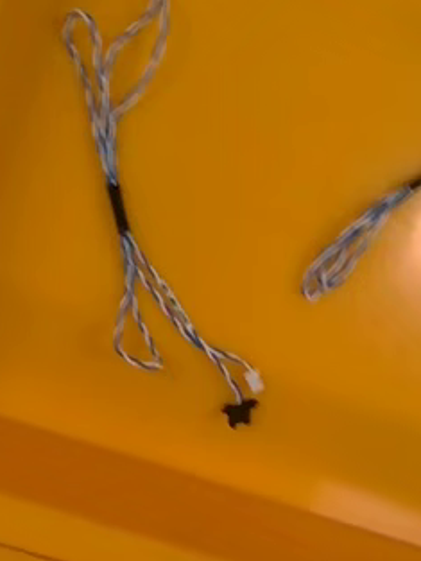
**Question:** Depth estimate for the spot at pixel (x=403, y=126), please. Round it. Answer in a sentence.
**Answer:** From the lens, the spot at pixel (x=403, y=126) is about 29 cm away.

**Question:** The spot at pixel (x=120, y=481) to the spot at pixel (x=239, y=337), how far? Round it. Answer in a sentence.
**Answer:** The distance separating the spot at pixel (x=120, y=481) and the spot at pixel (x=239, y=337) is roughly 7 cm.

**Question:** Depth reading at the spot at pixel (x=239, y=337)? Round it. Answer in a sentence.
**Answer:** The depth of the spot at pixel (x=239, y=337) is 29 cm.

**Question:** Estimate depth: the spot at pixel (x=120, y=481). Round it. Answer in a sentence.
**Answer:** The photo places the spot at pixel (x=120, y=481) at a depth of 26 cm.

